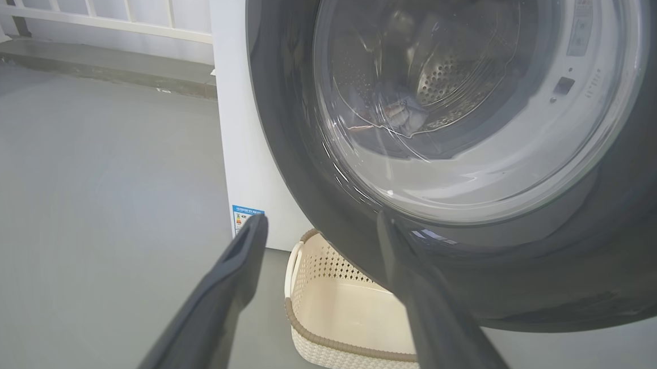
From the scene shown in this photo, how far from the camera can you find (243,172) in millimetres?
481

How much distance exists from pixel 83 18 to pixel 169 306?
4.067ft

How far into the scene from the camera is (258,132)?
1.401 feet

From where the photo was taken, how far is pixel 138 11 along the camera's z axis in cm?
100.6

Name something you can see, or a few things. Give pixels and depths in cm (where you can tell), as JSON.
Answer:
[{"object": "basket", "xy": [353, 313], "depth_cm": 53.9}, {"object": "door", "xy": [591, 268]}]

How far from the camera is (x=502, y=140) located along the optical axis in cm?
41.9

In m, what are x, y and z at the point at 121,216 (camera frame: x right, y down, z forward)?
(-0.477, 0.075, 0.628)

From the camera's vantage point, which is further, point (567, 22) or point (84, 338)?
point (84, 338)

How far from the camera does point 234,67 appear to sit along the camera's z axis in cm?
37.5

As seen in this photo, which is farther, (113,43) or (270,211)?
(113,43)

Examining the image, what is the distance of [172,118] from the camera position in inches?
39.62

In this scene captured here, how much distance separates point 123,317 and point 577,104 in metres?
0.774

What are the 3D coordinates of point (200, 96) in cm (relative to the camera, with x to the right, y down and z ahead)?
(-54.9, -37.5, 116.1)

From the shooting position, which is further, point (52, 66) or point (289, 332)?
point (52, 66)

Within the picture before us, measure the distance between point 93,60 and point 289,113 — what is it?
1245 millimetres

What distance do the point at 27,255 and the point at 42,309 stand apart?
14.4cm

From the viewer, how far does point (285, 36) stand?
1.049 feet

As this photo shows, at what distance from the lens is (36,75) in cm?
106.4
